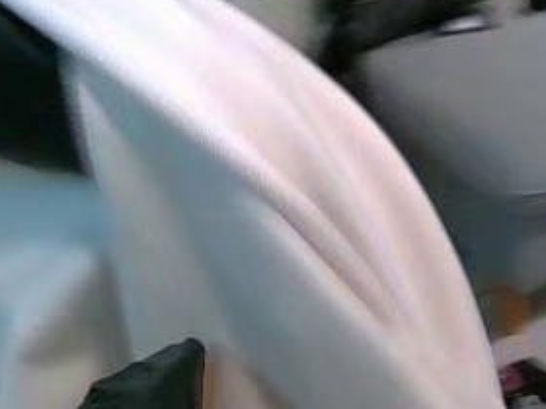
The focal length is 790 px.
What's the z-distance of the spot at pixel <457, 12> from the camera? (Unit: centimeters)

~107.4 centimeters.

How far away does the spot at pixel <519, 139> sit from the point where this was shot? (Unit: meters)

~0.861 meters.

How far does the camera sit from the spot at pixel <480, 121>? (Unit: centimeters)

~89.6 centimeters.

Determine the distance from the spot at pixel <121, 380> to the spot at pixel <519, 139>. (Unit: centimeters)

~83.0 centimeters.

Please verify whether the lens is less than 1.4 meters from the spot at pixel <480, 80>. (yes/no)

Yes.

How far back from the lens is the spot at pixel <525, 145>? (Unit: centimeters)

~85.5 centimeters.

